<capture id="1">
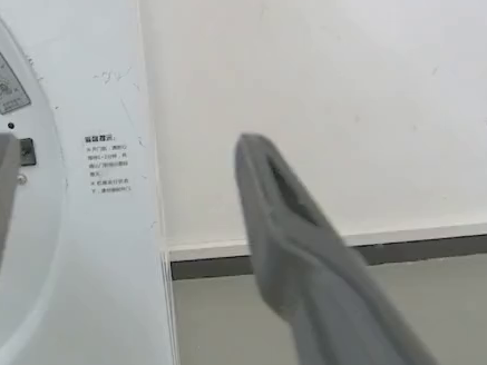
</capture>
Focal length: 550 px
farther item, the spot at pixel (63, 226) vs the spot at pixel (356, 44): the spot at pixel (356, 44)
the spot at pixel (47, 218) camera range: 0.420 m
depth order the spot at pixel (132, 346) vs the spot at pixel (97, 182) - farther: the spot at pixel (132, 346)
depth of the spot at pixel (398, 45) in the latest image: 0.933 m
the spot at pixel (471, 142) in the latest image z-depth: 1.034 m
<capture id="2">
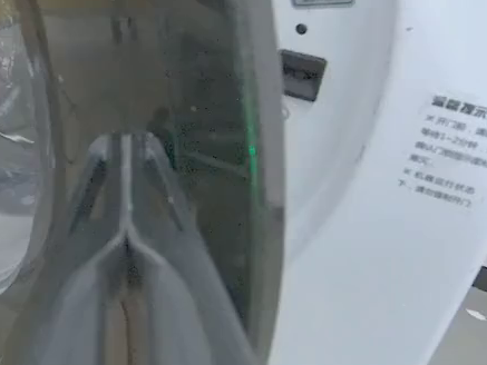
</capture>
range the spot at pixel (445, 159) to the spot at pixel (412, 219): 0.034 m
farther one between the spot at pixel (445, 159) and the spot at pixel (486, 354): the spot at pixel (486, 354)
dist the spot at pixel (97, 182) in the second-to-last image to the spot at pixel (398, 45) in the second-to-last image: 0.679 m
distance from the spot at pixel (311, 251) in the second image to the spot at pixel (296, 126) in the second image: 0.066 m
